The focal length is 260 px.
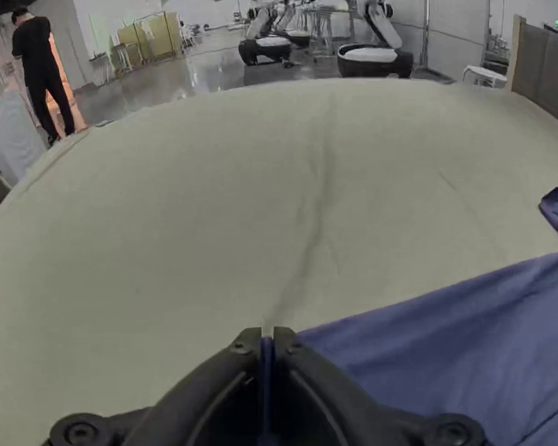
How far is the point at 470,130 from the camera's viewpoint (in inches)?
18.19

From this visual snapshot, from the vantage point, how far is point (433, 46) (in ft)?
7.396

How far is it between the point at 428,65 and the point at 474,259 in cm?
344.7

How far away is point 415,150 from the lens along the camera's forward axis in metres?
0.401

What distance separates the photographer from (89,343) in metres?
0.199

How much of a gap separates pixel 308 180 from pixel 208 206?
0.143 m

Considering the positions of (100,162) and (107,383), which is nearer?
(107,383)

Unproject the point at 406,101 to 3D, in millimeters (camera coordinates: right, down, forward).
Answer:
(345, -322, 590)

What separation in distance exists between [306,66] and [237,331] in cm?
337.2

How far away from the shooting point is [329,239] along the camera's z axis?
27.8 cm

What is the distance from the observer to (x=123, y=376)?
178 mm

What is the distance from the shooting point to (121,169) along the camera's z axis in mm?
455

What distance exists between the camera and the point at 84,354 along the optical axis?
190 millimetres

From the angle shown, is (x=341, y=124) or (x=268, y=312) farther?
(x=341, y=124)

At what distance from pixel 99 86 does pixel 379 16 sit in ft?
20.919

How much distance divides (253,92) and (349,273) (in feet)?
2.128

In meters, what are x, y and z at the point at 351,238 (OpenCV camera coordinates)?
(0.079, 0.017, 0.276)

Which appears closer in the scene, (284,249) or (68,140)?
(284,249)

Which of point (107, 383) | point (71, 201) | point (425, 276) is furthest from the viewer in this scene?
point (71, 201)

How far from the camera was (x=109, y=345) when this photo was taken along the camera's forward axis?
0.200 metres

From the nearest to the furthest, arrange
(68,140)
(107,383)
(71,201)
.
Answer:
(107,383) < (71,201) < (68,140)

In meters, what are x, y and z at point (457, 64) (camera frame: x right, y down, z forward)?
(1.973, -1.706, 2.030)

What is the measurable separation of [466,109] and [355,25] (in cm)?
428.4
